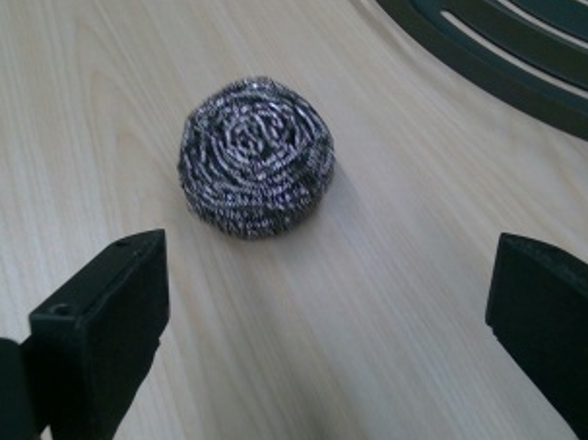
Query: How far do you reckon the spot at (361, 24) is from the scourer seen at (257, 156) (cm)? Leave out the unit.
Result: 13.6
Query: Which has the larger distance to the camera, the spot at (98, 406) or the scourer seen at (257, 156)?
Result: scourer seen at (257, 156)
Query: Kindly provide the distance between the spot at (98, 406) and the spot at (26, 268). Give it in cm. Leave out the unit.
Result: 12.7
